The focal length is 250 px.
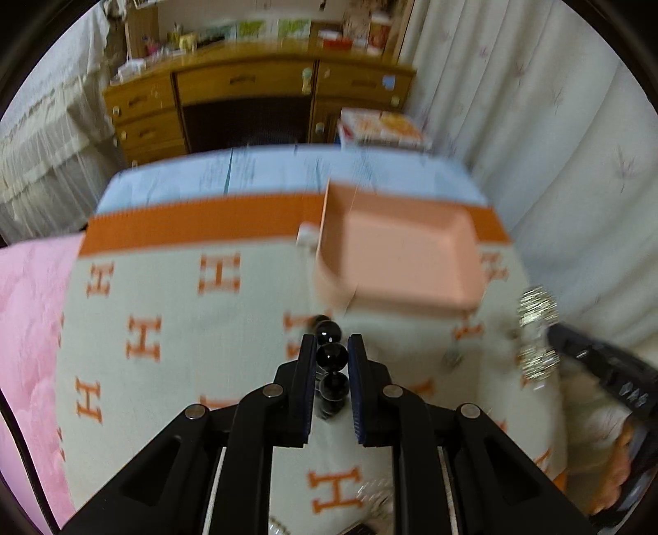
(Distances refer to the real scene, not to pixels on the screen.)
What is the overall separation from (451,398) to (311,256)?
208mm

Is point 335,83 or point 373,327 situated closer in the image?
point 373,327

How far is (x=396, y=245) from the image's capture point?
28.6 centimetres

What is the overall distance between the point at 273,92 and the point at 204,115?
1.000ft

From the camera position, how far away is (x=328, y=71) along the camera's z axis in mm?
631

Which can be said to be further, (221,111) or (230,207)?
(221,111)

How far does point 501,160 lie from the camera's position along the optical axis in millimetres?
419

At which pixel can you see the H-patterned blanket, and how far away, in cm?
(173, 329), 21.0 cm

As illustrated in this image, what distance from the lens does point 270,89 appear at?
66.7 centimetres

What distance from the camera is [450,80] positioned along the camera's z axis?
0.524m

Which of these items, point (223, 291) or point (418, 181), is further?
point (418, 181)

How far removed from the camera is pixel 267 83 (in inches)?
25.42

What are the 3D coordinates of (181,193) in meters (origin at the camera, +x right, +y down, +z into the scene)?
(-0.203, -0.119, 0.294)

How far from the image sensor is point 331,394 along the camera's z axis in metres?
0.113

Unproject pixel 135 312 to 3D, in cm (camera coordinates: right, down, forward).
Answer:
(-20.5, 3.5, 21.1)

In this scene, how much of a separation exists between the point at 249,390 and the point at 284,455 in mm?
65

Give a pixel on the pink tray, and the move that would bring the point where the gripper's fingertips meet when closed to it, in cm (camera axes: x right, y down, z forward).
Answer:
(407, 264), offset (9.1, -5.2, 14.5)

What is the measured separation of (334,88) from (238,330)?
2.795ft

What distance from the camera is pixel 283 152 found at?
0.355m
